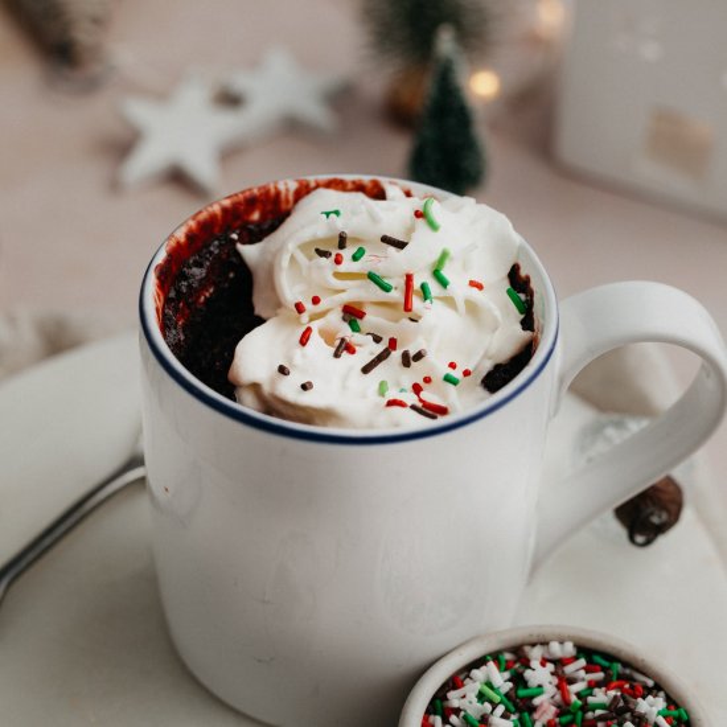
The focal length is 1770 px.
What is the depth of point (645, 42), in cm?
61.2
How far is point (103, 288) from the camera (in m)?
0.629
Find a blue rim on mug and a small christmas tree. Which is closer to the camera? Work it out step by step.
Blue rim on mug: at (341, 432), depth ≈ 33.6 cm
Small christmas tree: at (447, 127), depth ≈ 63.3 cm
Compare the depths: 33.6 < 63.3
Closer: blue rim on mug
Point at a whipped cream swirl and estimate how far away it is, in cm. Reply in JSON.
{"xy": [380, 311], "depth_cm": 36.6}
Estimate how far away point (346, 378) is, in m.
0.352
